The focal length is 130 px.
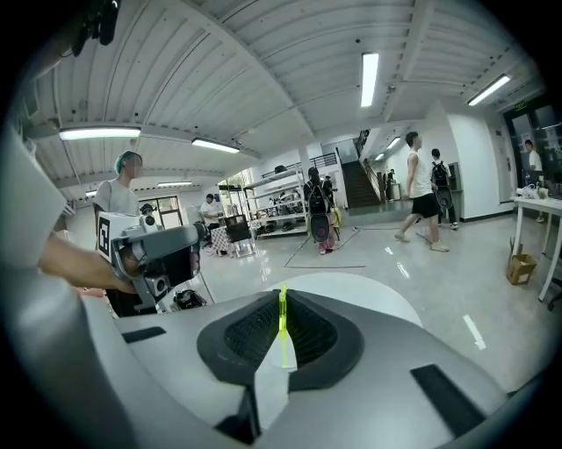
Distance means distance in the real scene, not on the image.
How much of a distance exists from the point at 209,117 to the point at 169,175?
8.477 ft

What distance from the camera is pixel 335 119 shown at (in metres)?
2.740

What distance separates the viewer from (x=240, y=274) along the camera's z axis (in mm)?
2383

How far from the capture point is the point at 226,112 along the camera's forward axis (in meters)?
1.907

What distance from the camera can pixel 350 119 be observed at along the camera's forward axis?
2.735 metres

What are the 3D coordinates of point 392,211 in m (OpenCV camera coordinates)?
(3.162, -0.391, 3.153)

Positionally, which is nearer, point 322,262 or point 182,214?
point 322,262

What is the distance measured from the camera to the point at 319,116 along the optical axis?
8.437 ft

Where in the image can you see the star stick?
[284,326]

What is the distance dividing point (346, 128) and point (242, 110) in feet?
8.969

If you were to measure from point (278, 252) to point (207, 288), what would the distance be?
187.4 cm

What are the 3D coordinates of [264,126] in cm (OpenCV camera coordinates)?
(-42.8, -235.1, 270.9)

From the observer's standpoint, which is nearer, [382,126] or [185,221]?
[382,126]

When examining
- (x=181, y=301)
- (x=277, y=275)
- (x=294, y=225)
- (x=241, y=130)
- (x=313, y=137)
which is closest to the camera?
(x=181, y=301)

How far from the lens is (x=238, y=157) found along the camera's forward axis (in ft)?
12.903

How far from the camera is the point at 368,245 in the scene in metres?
2.318

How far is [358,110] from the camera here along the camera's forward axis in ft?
7.630

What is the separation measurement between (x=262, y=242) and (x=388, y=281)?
11.188 feet
